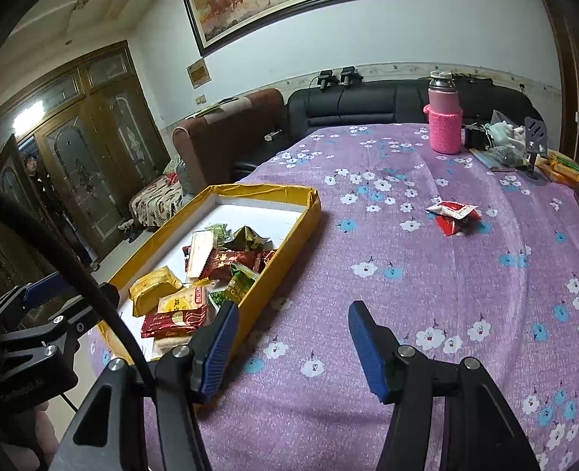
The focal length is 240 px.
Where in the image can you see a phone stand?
(534,145)

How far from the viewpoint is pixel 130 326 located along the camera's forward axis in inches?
9.61

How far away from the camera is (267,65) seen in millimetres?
1585

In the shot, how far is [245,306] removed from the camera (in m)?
0.199

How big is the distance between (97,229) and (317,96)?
9.014ft

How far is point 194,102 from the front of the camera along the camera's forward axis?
2199 mm

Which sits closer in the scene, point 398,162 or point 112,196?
point 398,162

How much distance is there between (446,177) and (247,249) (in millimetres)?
346

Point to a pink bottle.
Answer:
(444, 114)

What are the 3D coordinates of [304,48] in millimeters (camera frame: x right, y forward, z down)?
(101, 1367, -1415)

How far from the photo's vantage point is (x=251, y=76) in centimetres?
172.0

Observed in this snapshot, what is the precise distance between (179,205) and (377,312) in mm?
1721

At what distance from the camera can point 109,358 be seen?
0.663 feet

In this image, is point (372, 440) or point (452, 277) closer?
point (372, 440)

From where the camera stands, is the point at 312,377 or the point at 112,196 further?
the point at 112,196

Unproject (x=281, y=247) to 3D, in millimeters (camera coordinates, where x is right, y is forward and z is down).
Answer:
(-8, 240, 12)

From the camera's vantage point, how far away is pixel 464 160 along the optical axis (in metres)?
0.369

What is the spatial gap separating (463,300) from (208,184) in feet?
4.605

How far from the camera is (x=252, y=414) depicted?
146mm
